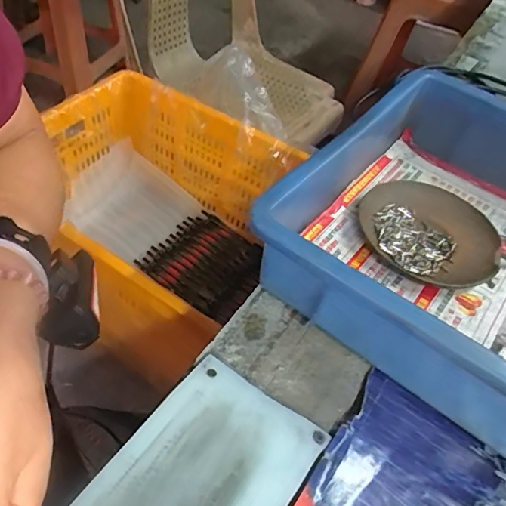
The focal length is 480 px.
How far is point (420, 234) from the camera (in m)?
0.399
